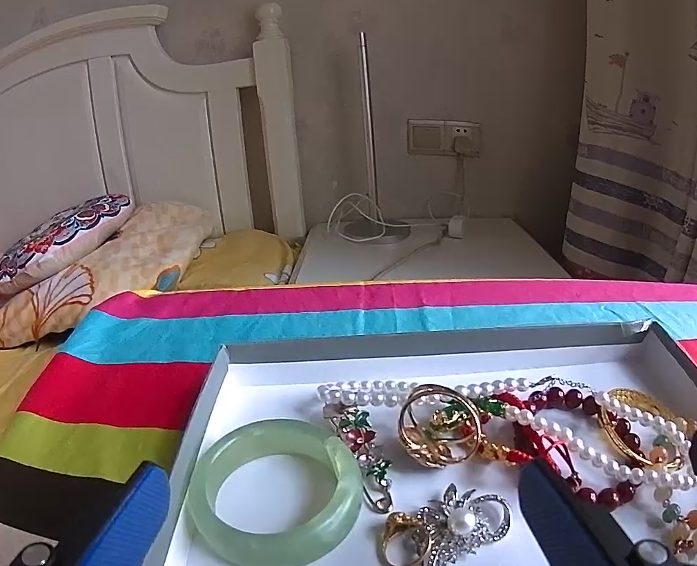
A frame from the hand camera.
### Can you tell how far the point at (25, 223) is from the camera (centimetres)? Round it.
~103 cm

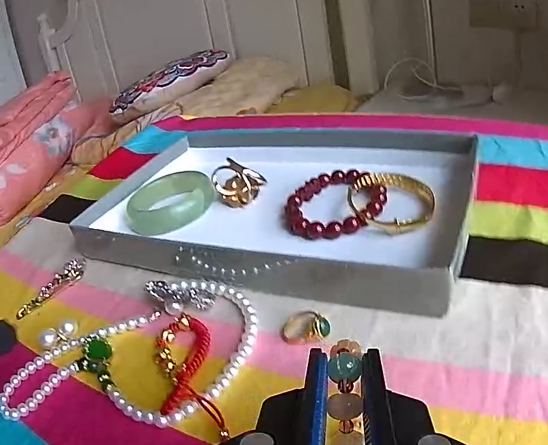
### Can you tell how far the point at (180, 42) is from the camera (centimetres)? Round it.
~135 cm

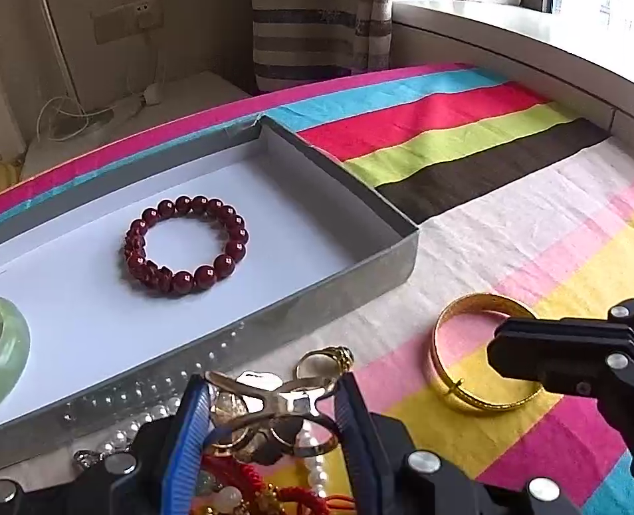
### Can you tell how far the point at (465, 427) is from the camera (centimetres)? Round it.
~15 cm

